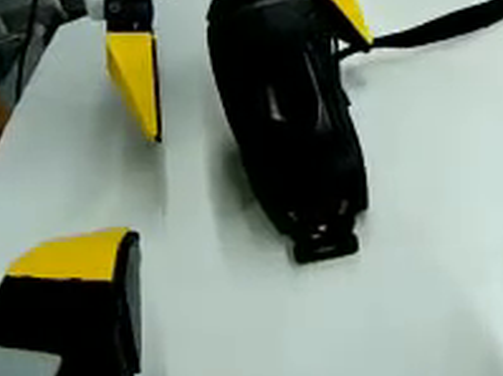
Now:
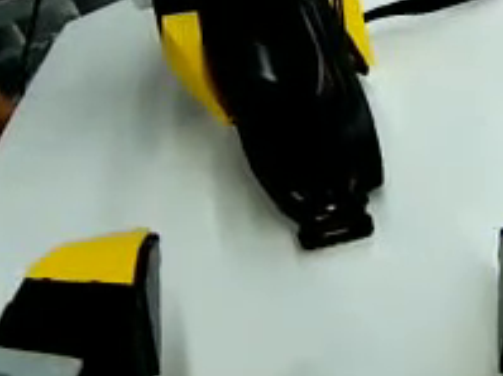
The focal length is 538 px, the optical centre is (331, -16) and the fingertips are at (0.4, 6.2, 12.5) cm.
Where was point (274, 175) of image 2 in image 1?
[270, 193]
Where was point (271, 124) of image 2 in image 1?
[270, 147]
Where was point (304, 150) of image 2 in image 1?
[299, 171]
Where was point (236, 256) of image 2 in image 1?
[232, 267]
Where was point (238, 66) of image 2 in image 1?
[247, 102]
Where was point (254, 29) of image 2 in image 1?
[262, 70]
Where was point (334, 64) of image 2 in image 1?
[331, 103]
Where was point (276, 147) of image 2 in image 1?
[273, 166]
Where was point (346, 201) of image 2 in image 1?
[336, 223]
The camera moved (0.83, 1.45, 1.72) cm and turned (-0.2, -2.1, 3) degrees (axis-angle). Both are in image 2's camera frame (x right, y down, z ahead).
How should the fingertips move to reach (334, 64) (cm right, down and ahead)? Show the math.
Match in image 1: (331, 103)
Lens distortion: small
With the camera's turn undone = (331, 103) rotated by (0.2, 2.1, -3) degrees = (357, 100)
Shift in y = 100 - 64 = 36 px
Pixels from centre = 100 - (-16) = 116 px
Depth = (focal length * move down - pixels from centre * move ahead) / shift = (538 * 1.45 - 116 * 1.72) / 36 = (780.1 - 199.52) / 36 = 580.58 / 36 = 16.1 cm
Right of the camera = (x - centre x) * depth / focal length = (334 - 331) * 16.1 / 538 = 0.1 cm
Down from the camera = (y - centre y) * depth / focal length = (64 - (-16)) * 16.1 / 538 = 2.4 cm
Offset = (right, down, depth) - fingertips = (0.1, 2.4, 16.1) - (0.4, 6.2, 12.5) = (-0.3, -3.8, 3.6) cm
Would the fingertips close on that exact spot? no
